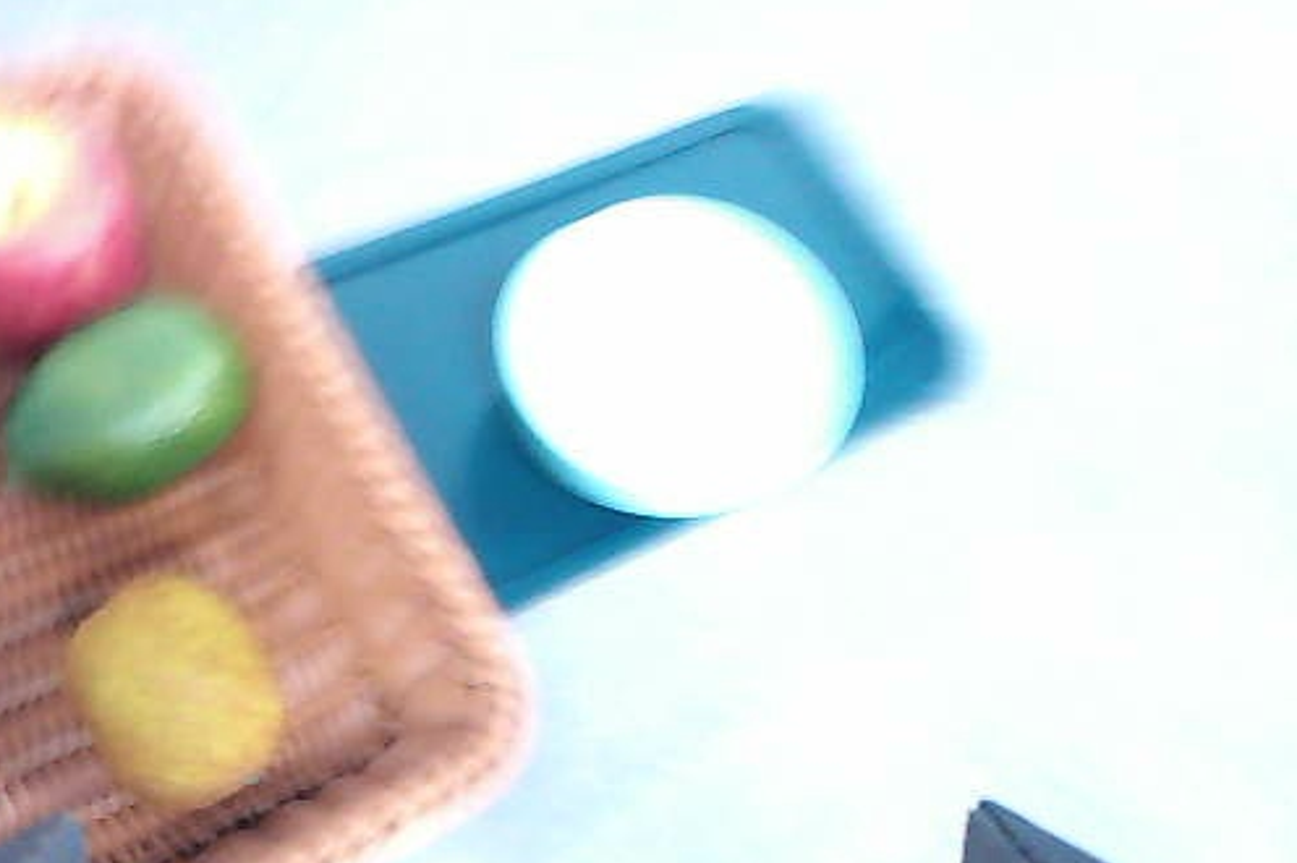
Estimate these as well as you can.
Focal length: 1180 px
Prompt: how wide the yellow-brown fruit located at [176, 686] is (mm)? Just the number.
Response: 54

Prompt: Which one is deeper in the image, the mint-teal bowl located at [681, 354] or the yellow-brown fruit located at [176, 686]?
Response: mint-teal bowl

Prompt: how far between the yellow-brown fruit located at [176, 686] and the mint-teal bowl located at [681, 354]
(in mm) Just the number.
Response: 224

